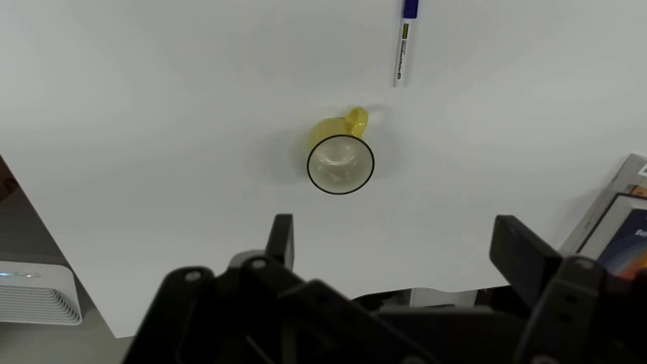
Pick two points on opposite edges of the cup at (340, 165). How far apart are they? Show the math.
Real size ~ 11.5 cm
Edges: (333, 118), (345, 193)
Size in the image = sqrt((345 - 333)**2 + (193 - 118)**2) = 76 px
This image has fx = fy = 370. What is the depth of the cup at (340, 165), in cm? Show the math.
Distance = focal length * real size / size in the image = 370 * 11.5 / 76 = 56.0 cm
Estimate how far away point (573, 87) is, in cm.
58.4
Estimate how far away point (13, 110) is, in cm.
54.0
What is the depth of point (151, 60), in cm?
52.1
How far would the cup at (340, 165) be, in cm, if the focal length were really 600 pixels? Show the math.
Distance = focal length * real size / size in the image = 600 * 11.5 / 76 = 90.8 cm
